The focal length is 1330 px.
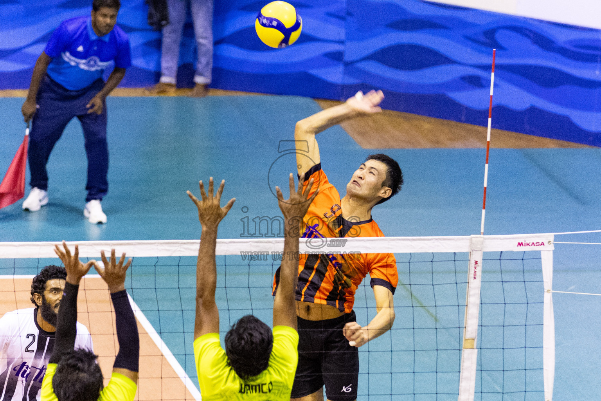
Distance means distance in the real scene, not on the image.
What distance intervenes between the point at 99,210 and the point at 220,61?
11.7 meters

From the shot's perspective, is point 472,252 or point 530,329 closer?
point 472,252

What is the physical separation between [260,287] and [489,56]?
457 inches

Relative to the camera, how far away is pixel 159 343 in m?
11.9

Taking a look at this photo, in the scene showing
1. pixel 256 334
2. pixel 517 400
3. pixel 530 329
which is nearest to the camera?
pixel 256 334

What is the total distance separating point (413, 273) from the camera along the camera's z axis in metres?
14.9

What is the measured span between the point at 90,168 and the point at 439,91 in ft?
34.9

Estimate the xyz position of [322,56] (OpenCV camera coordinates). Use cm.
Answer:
(45, -295, 2731)

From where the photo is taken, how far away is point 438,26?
25062 millimetres

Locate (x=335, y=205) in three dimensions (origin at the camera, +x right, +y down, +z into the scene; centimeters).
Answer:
(24, 4, 900)

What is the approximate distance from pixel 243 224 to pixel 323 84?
1116cm

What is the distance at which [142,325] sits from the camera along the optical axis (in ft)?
40.5

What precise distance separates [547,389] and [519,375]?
93.3 inches

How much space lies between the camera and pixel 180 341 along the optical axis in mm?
12109

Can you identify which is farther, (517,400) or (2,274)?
(2,274)

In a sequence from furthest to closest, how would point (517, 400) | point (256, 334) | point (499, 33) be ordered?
point (499, 33)
point (517, 400)
point (256, 334)

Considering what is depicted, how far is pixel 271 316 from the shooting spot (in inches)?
504

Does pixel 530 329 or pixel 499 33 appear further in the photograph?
pixel 499 33

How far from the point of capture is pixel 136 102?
25844 mm

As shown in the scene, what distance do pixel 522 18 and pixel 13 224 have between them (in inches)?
436

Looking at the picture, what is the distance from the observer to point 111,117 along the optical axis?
24000 millimetres

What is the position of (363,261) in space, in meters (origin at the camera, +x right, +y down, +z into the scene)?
(0.42, 0.41, 8.84)

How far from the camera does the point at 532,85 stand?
24078 mm
